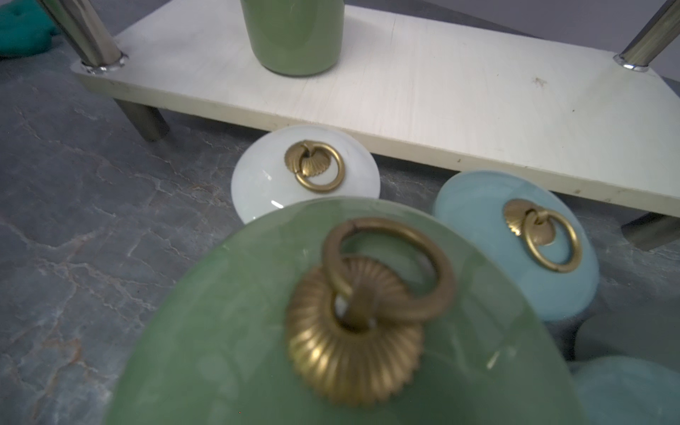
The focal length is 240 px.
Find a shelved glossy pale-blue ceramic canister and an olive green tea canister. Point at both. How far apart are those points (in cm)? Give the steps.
Shelved glossy pale-blue ceramic canister: at (508, 216), depth ≈ 10.6 cm
Olive green tea canister: at (294, 28), depth ≈ 16.1 cm
Gap across the image ≈ 15.8 cm
Depth gap = 16.1 - 10.6 = 5.5 cm
Distance = sqrt(gap across the image^2 + depth gap^2) = sqrt(15.8^2 + 5.5^2) = 16.7 cm
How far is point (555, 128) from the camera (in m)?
0.18
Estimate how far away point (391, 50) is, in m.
0.23
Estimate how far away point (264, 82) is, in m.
0.18
